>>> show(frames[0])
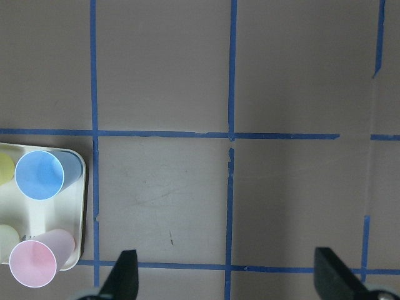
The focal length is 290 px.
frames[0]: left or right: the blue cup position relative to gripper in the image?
left

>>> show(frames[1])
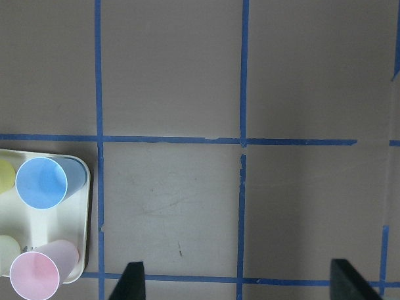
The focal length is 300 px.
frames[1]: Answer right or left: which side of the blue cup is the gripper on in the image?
right

